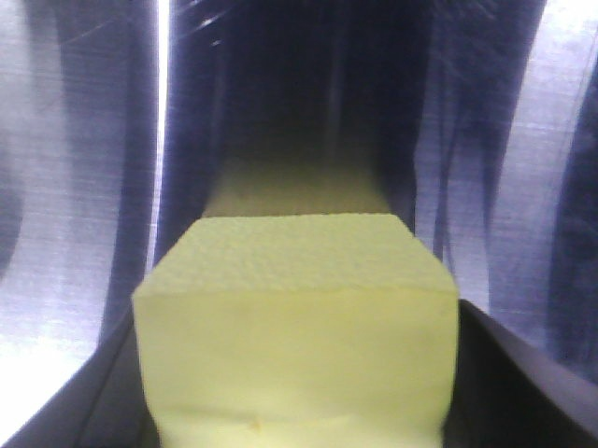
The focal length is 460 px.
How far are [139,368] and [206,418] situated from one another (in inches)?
0.55

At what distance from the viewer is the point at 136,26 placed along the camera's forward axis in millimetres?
130

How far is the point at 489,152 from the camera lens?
13.8 centimetres

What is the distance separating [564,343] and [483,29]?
10.2cm

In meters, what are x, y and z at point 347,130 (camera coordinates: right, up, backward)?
(0.014, 0.023, -0.136)

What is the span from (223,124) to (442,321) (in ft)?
0.286

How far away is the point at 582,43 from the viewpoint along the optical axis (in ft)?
0.429

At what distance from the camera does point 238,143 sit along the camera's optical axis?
0.449 ft

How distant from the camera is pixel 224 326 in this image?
0.072 metres

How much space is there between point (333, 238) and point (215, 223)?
0.101 ft

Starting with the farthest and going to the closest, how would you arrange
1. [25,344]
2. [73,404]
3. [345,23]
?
[25,344] → [345,23] → [73,404]

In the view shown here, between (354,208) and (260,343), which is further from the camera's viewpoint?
(354,208)

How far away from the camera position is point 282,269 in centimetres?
8.0

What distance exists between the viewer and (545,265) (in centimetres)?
14.4

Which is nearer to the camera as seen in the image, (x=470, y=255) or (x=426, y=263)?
(x=426, y=263)

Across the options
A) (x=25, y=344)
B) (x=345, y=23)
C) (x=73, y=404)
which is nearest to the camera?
(x=73, y=404)

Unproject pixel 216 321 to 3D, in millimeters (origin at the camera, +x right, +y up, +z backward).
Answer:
(-13, -18, -72)

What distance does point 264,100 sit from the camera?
5.26 inches

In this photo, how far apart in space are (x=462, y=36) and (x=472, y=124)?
0.97 inches

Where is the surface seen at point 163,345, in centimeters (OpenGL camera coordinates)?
(-2.1, -2.2, -7.3)

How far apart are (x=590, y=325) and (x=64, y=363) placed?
17.1cm

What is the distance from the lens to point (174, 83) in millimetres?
133

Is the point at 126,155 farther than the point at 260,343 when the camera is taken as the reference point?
Yes
